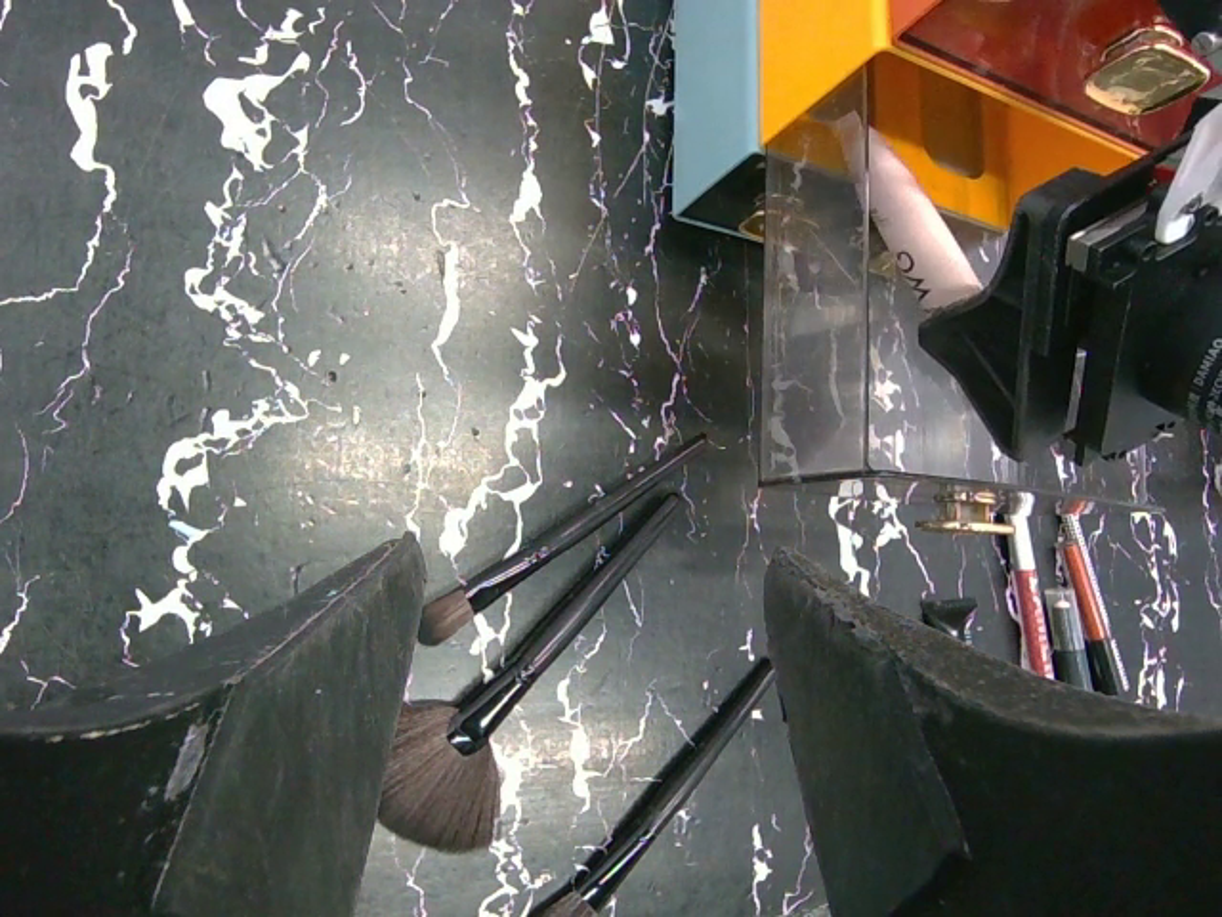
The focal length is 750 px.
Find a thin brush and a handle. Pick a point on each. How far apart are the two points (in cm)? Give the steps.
Thin brush: at (443, 782), depth ≈ 29.4 cm
Handle: at (482, 711), depth ≈ 30.5 cm
Difference across the image ≈ 2.8 cm
Depth difference = 30.5 - 29.4 = 1.1 cm
Straight-line distance = √(difference across the image² + depth difference²) = √(2.8² + 1.1²) = 3.0 cm
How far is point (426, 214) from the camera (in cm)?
33.3
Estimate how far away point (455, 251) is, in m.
0.337
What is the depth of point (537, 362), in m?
0.346
